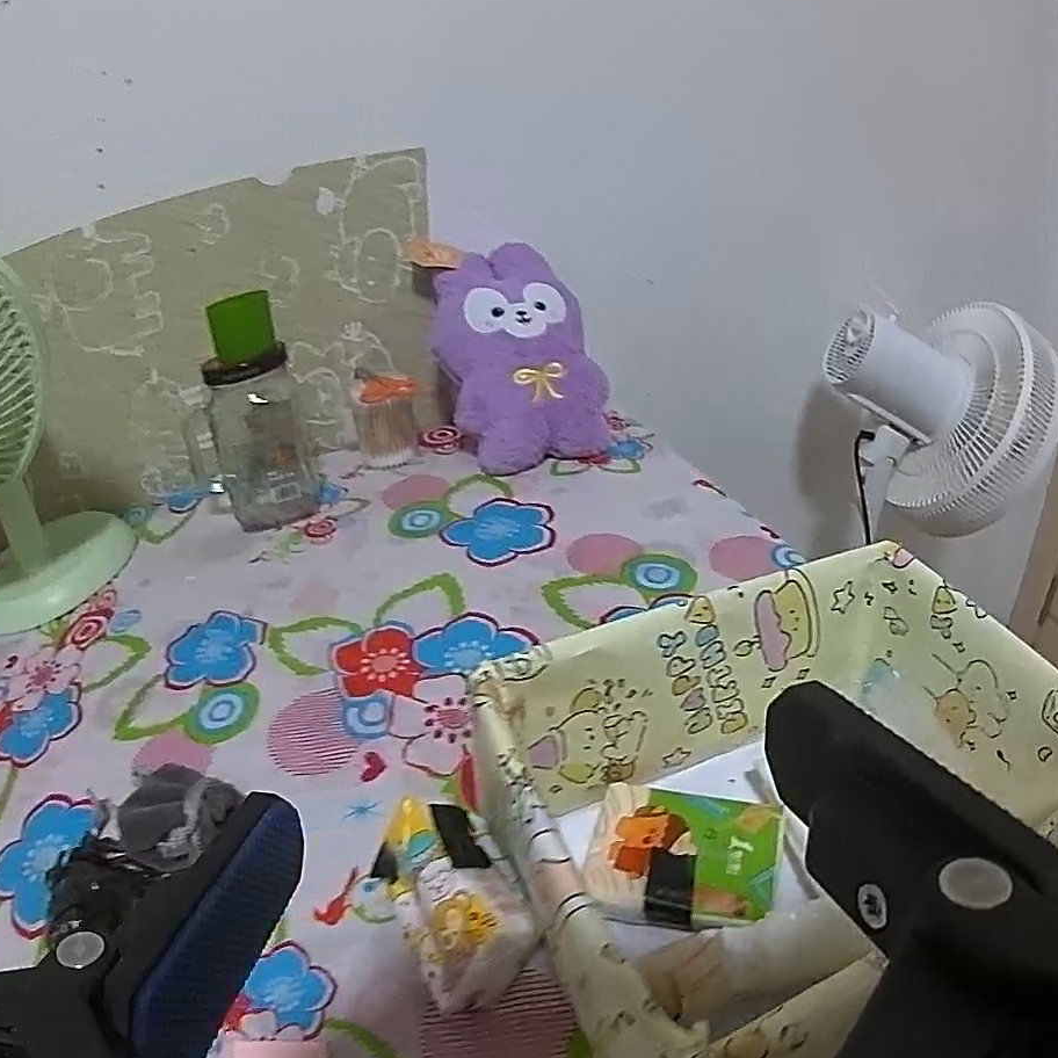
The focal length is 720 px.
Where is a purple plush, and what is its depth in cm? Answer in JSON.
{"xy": [505, 334], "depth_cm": 56.5}
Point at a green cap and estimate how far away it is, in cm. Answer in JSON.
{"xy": [240, 324], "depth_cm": 45.7}
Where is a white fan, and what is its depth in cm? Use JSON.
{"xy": [962, 403], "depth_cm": 68.0}
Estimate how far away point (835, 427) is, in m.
0.90
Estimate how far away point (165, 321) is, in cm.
53.3
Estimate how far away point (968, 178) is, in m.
0.76
